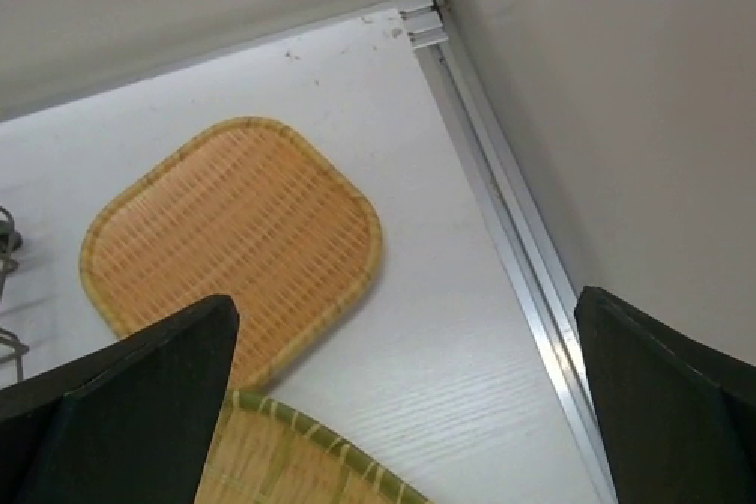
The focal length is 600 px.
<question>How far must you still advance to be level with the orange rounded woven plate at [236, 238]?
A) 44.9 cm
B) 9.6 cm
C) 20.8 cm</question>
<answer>C</answer>
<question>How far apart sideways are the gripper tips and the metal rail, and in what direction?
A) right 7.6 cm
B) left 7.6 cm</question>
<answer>A</answer>
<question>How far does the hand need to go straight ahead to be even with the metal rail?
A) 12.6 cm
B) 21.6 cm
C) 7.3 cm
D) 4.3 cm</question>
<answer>B</answer>
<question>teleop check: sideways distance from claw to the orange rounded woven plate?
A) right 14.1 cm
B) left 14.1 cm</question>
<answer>B</answer>
